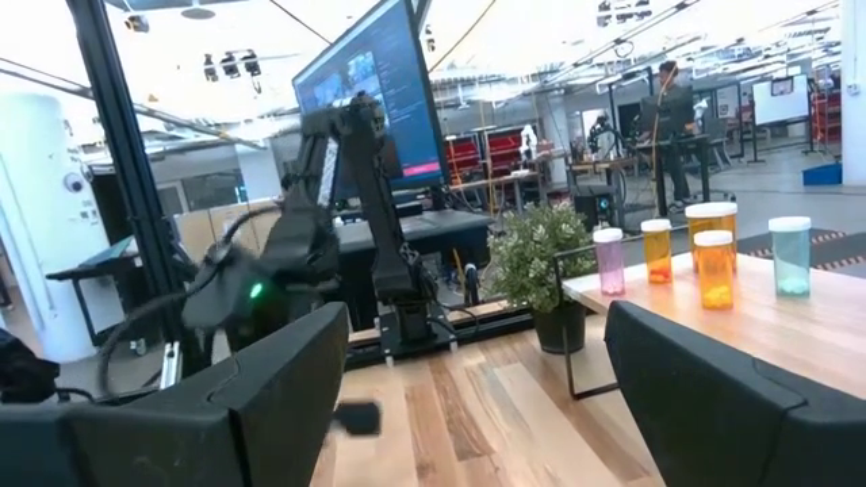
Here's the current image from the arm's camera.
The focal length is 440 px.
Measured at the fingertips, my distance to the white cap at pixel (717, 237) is 319 millimeters.
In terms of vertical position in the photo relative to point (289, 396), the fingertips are further up.
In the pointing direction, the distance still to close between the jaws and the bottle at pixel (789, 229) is 231 millimeters.
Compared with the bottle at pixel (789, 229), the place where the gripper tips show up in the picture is lower.
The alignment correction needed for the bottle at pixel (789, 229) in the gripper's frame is 268 millimeters right and 54 millimeters down.
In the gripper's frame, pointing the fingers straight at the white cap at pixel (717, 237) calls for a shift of 211 millimeters right and 60 millimeters down.
